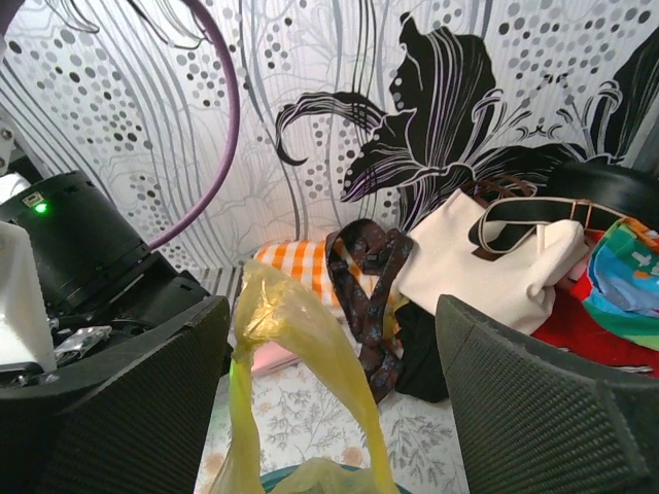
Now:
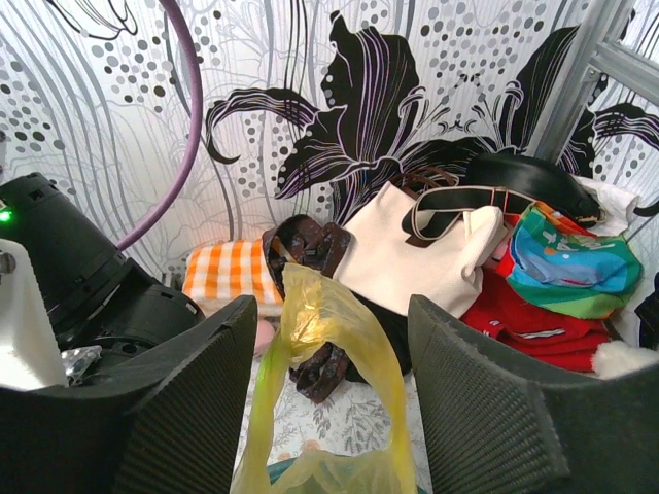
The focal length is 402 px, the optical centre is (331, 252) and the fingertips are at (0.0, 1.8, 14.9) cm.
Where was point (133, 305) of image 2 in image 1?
[154, 293]
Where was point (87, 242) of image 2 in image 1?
[113, 233]
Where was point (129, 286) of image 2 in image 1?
[153, 276]
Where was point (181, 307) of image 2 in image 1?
[197, 299]
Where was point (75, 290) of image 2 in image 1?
[97, 276]
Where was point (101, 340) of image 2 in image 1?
[116, 322]
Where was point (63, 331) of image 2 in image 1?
[86, 311]
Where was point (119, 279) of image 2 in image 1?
[143, 269]
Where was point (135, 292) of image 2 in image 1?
[159, 282]
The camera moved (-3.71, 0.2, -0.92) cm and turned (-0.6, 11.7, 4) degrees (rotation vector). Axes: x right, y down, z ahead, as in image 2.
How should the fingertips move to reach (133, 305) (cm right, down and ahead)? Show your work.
Match in image 1: (154, 293)
Lens distortion: small
Corrected for the turn = (154, 293) rotated by (0.6, -11.7, -4) degrees = (49, 310)
Disparity in x = 49 - 133 = -84 px
Pixels from centre = 49 - 331 = -282 px
Depth = (focal length · move right - pixels from centre · move ahead) / disparity = (402 · (-3.71) - (-282) · (-0.92)) / (-84) = (-1491.42 - 259.44) / (-84) = -1750.86 / (-84) = 20.8 cm
Right of the camera = (x - centre x) · depth / focal length = (133 - 331) · 20.8 / 402 = -10.2 cm
Down from the camera = (y - centre y) · depth / focal length = (305 - 252) · 20.8 / 402 = 2.7 cm
Offset = (right, down, depth) - fingertips = (-10.2, 2.7, 20.8) - (0.0, 1.8, 14.9) = (-10.2, 0.9, 5.9) cm
Between the fingers? no
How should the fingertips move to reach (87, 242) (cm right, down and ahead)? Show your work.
Match in image 1: (113, 233)
Lens distortion: small
Corrected for the turn = (113, 233) rotated by (0.6, -11.7, -4) degrees = (-10, 246)
Disparity in x = -10 - 87 = -97 px
Pixels from centre = -10 - 331 = -341 px
Depth = (focal length · move right - pixels from centre · move ahead) / disparity = (402 · (-3.71) - (-341) · (-0.92)) / (-97) = (-1491.42 - 313.72) / (-97) = -1805.14 / (-97) = 18.6 cm
Right of the camera ≈ -11.5 cm
Down from the camera ≈ -0.5 cm
Offset = (right, down, depth) - fingertips = (-11.5, -0.5, 18.6) - (0.0, 1.8, 14.9) = (-11.5, -2.3, 3.7) cm
Between the fingers? no
